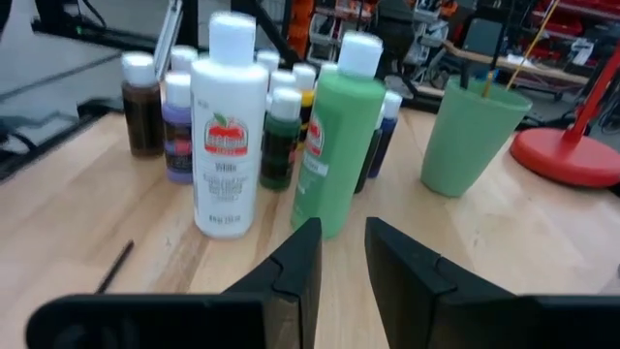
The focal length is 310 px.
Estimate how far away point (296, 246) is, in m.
0.080
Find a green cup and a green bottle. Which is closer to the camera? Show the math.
Green cup: pixel (477, 121), depth ≈ 30.9 cm
Green bottle: pixel (350, 92), depth ≈ 20.5 cm
Depths: 20.5 < 30.9
Answer: green bottle
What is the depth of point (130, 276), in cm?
21.5
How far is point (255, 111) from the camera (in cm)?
20.2
